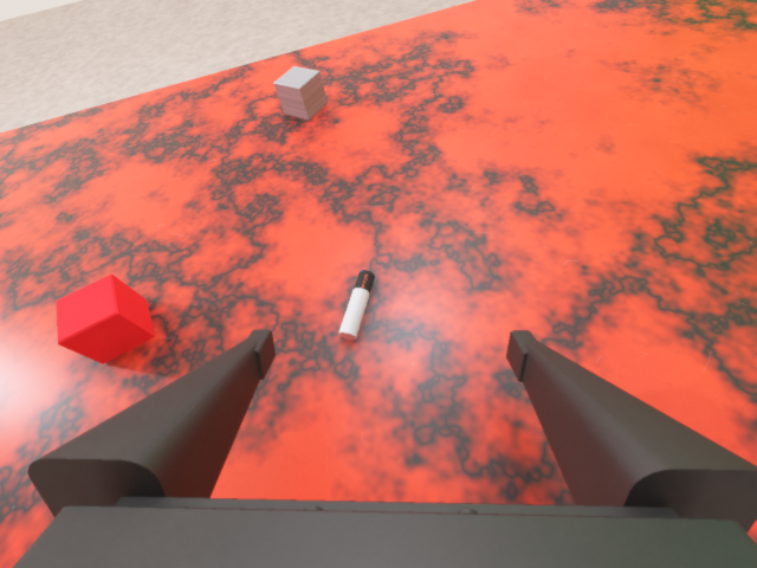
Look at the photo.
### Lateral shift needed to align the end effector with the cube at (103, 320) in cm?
15.9 cm left

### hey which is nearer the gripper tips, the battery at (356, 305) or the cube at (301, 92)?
the battery

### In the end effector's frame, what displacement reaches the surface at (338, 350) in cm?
2.9 cm left; 3.0 cm down; 3.6 cm forward

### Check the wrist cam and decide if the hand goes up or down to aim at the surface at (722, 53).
up

